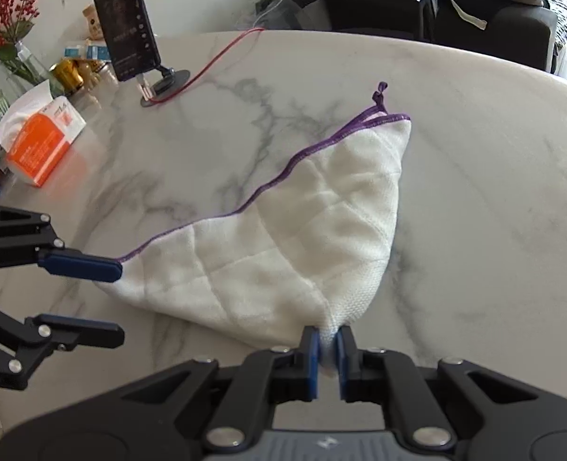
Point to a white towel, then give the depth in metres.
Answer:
[295, 216], 0.195 metres

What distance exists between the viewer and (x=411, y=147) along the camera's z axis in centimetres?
24.2

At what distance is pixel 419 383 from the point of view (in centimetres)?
7.4

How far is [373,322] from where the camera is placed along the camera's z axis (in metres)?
0.180

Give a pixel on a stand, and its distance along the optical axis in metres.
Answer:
[172,82], 0.455 metres

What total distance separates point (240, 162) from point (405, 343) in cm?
20.1

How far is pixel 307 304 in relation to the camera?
159 millimetres

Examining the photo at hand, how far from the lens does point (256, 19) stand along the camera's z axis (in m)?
0.801

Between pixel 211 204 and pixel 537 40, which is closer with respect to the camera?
pixel 211 204

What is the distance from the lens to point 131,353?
8.86 inches

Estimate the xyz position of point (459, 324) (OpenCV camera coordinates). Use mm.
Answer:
(90, 48, 161)

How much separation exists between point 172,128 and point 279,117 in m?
0.141

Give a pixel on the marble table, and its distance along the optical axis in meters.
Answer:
(531, 193), 0.186 meters

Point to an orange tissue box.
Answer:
(39, 145)

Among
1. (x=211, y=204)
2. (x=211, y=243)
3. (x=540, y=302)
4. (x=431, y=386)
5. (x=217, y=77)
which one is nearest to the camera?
(x=431, y=386)

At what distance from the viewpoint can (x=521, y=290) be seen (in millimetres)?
157

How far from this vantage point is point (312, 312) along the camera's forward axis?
15.5 centimetres

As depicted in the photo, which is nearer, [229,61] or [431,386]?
[431,386]

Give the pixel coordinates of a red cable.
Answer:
[212, 61]

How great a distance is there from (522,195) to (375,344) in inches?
5.33

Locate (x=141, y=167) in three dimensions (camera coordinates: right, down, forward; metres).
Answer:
(-0.155, -0.069, 0.356)

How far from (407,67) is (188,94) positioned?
27.0cm
